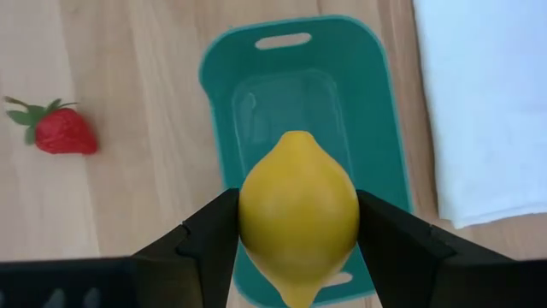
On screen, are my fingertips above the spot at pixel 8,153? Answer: No.
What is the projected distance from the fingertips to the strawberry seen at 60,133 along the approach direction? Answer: ~7.1 centimeters.
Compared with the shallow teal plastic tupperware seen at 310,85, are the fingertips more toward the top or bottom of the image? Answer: Bottom.
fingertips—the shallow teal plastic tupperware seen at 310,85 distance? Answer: ~12.1 centimeters.
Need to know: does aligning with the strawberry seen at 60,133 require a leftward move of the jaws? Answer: Yes.
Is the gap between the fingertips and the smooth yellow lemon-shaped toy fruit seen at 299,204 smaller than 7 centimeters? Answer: Yes.
